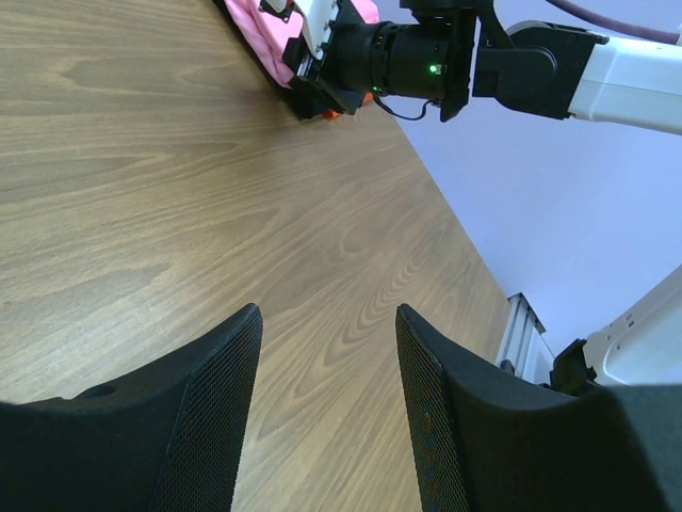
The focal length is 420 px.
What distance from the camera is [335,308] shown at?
1.288 feet

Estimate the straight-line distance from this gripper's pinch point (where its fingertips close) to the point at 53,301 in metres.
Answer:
0.17

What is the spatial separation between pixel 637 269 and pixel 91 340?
2.574 ft

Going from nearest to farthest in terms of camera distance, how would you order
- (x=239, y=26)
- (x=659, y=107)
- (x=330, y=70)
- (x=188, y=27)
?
(x=659, y=107), (x=330, y=70), (x=188, y=27), (x=239, y=26)

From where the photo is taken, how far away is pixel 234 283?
318mm

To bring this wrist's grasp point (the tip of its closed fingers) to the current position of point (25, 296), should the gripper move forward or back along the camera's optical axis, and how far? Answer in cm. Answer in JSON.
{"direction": "forward", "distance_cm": 6.4}

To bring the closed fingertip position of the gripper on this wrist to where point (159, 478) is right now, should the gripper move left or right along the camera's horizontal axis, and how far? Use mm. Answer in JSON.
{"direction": "left", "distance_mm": 26}

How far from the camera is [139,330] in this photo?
0.816 feet

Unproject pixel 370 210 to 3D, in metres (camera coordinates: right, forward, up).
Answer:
(0.033, 0.530, 0.065)

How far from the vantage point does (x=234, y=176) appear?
0.37 meters

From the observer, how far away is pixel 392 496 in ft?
1.12

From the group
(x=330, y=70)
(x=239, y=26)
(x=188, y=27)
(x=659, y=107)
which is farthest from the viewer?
(x=239, y=26)

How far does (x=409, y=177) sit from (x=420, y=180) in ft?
0.13

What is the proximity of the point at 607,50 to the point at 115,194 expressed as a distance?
1.156 feet

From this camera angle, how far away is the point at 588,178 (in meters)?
0.67

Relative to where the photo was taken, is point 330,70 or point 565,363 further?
point 565,363

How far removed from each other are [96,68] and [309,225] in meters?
0.22

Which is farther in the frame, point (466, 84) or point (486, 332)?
point (486, 332)

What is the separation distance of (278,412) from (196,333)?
0.08 meters

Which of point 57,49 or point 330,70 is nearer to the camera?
point 57,49

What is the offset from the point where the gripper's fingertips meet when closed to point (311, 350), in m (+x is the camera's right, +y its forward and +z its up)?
(-0.021, 0.197, -0.057)

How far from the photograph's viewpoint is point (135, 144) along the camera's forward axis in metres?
0.31

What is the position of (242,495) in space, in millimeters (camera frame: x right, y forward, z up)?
(-62, 251, -142)

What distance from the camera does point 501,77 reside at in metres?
0.30

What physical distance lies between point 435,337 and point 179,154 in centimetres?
29.4

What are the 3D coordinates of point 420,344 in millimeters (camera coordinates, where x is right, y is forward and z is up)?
(19, 105, -21)

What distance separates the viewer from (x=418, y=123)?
0.75 m
